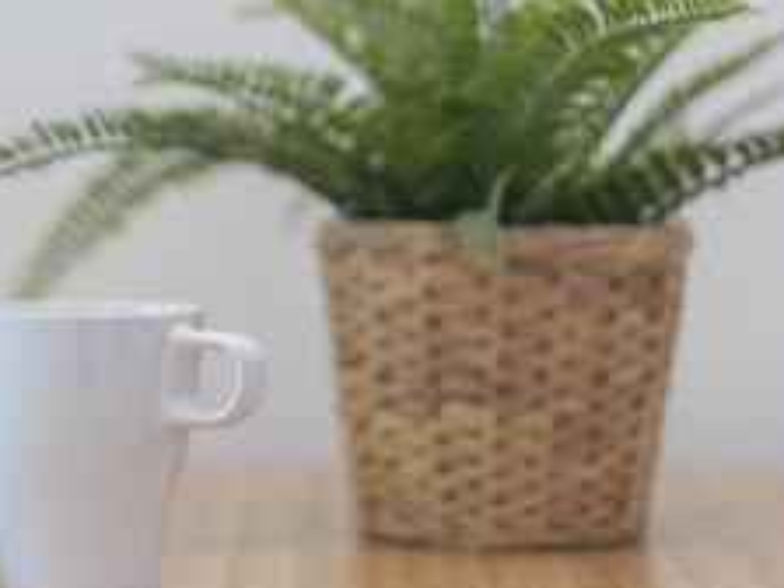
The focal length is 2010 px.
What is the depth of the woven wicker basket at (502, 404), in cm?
103.4
